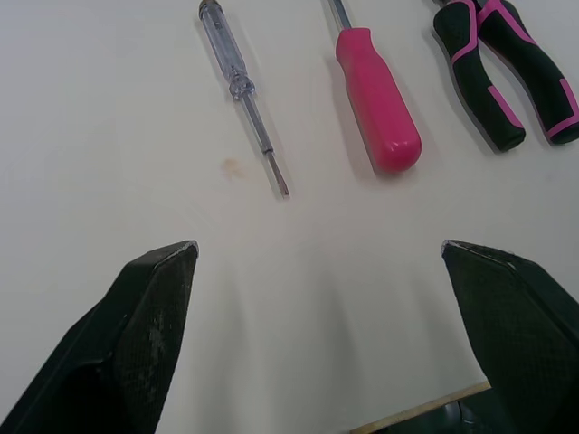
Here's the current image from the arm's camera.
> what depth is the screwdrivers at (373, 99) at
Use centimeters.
17.0 centimeters.
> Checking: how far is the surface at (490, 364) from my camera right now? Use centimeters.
7.8 centimeters.
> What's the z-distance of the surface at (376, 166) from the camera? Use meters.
0.177 meters.
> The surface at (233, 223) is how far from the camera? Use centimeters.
16.2 centimeters.
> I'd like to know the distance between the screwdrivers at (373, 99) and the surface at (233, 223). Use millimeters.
88 millimeters.
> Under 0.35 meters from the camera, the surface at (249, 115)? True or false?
True.
